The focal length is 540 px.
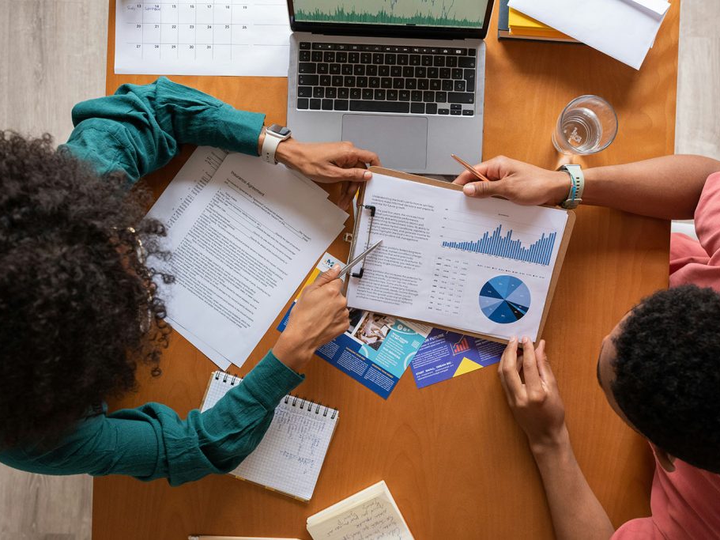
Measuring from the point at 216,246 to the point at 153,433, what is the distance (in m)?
0.34

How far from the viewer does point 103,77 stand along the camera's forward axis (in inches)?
63.4

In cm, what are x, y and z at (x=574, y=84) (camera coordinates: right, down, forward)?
(41, -35, 103)

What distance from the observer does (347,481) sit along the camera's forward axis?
995 millimetres

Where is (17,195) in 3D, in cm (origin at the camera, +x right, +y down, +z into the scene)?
(-40, -9, 65)

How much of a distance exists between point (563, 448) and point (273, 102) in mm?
827

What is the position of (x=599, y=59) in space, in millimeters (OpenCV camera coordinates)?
(455, -400, 1021)

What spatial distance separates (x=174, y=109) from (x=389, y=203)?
42 cm

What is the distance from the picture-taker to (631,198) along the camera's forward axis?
972mm

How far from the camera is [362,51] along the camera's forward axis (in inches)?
39.6

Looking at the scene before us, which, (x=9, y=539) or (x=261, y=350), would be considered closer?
(x=261, y=350)

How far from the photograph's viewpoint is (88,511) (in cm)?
156

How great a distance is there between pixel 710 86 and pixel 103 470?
1815 millimetres

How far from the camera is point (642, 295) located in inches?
39.5

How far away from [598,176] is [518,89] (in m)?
0.23

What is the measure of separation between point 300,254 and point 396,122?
1.00ft

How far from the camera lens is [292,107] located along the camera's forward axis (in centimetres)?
102

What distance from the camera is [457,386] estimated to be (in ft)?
3.29

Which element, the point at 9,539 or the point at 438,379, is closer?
the point at 438,379

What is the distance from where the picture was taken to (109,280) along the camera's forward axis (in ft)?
2.24

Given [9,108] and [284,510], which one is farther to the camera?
[9,108]
